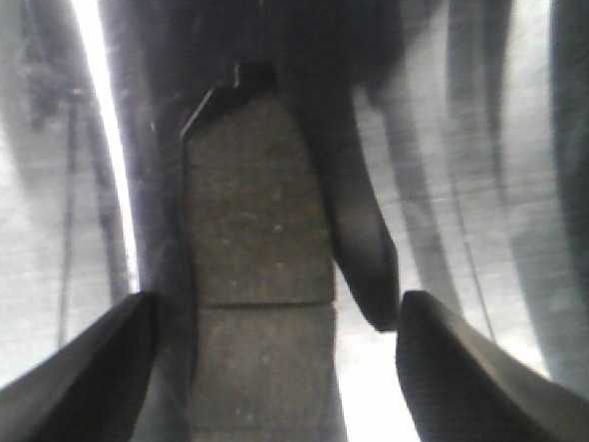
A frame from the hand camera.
Determine whether point [432, 360] is located at a distance greater than 2 inches from the camera. Answer yes or no.

Yes

What's the z-distance of point [65, 416] from the camera?

2.8 inches

depth of point [479, 125]

5.4 inches

Please estimate how far point [37, 348] lies from point [65, 416].

2.8 inches

Checking: how far is point [197, 327] from my camera right now?

4.9 inches

distance from camera to point [170, 21]?

4.7 inches

What's the range from the camera to point [37, 348]?

5.2 inches

